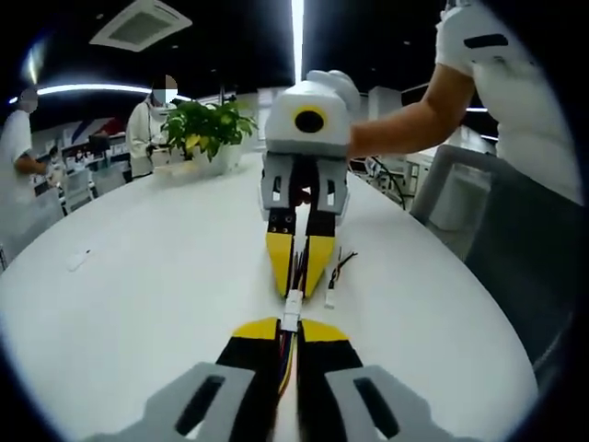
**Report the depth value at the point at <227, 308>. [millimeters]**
Somewhere near 146 millimeters.

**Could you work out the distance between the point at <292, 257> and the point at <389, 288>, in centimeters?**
It comes to 10.1 centimeters.

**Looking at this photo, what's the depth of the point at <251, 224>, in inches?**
The camera is 11.6 inches from the point at <251, 224>.

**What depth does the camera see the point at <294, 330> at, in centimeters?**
Depth: 11.2 centimeters.

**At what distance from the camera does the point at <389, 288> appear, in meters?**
I'd estimate 0.165 meters.

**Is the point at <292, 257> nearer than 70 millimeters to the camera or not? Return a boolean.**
False

